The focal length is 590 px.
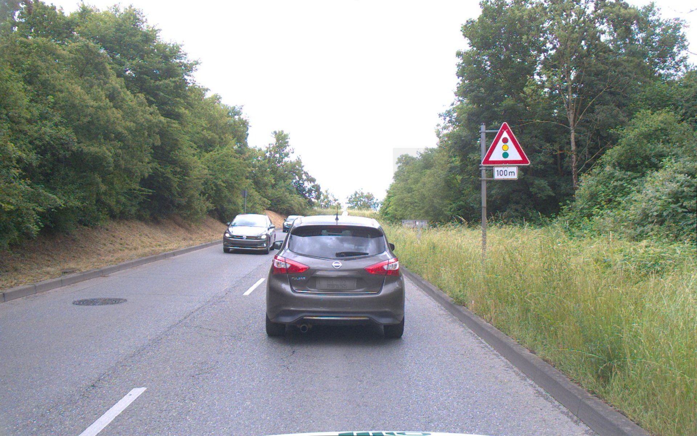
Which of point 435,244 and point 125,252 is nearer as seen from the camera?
point 435,244

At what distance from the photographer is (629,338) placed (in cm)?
490

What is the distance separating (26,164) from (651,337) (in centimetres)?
1273

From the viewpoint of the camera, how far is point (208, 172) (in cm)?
3007

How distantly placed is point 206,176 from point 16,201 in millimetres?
18850

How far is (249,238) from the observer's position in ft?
73.2

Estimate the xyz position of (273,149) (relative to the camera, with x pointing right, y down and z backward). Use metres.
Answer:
(-10.64, -8.06, -76.90)

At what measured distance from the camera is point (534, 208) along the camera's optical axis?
117 feet

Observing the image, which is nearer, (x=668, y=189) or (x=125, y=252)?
(x=668, y=189)

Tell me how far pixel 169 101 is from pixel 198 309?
18.5 meters

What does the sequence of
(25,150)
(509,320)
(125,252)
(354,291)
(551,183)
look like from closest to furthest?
(354,291) < (509,320) < (25,150) < (125,252) < (551,183)

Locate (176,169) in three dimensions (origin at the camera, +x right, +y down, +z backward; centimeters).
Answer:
(-873, -211, -2888)

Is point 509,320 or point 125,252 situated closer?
point 509,320

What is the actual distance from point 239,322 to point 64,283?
16.6 feet

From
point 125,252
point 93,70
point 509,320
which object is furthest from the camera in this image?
point 125,252

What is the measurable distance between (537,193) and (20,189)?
88.3 ft

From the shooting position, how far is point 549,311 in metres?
6.44

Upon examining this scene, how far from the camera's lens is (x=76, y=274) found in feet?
41.3

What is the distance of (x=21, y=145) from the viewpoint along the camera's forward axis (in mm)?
12603

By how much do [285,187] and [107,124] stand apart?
194ft

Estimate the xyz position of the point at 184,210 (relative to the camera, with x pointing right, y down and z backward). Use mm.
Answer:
(-8703, -200, -30123)

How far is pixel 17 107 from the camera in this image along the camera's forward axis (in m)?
12.9

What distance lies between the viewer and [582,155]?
94.7ft
